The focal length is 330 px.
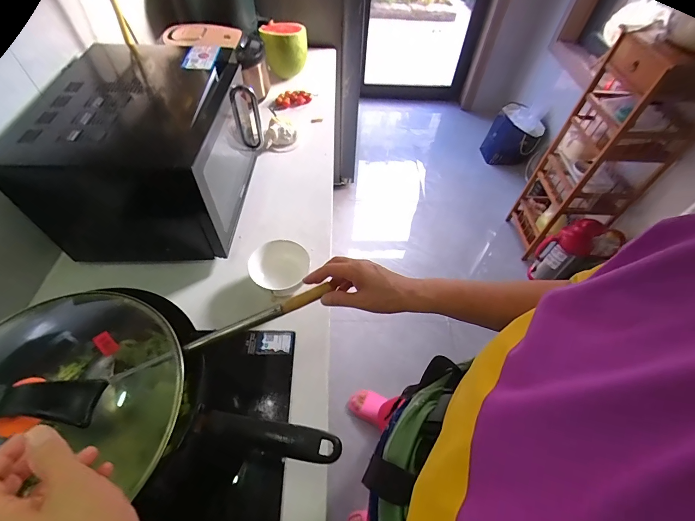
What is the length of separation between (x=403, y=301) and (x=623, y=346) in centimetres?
23.9

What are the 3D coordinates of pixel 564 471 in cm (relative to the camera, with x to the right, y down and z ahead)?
(11.5, 11.2, 17.6)

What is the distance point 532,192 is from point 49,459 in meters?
2.298

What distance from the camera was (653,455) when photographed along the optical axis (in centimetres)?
15.1

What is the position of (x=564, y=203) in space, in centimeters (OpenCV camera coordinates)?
(100.7, -26.3, 154.6)

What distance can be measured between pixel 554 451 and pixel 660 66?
1.649 metres

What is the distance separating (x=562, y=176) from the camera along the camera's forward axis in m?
1.779

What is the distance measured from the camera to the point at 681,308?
188 mm

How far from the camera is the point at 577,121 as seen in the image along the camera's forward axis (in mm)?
1531

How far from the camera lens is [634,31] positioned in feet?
4.076

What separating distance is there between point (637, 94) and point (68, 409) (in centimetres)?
179.4

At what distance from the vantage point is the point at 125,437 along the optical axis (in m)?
0.417

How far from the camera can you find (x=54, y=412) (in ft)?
0.981

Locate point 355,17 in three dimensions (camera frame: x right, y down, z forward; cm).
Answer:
(3.4, -100.9, 138.2)

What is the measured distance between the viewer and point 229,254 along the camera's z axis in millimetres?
748

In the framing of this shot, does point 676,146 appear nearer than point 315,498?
No

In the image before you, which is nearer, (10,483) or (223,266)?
(10,483)

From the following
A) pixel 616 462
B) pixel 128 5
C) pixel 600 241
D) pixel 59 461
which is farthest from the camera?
pixel 600 241

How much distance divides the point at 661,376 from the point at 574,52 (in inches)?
101.02

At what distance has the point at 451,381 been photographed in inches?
15.12

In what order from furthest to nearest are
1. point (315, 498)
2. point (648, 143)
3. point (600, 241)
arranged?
point (600, 241), point (648, 143), point (315, 498)

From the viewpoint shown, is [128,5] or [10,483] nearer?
[10,483]

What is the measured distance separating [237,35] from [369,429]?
1.439 m
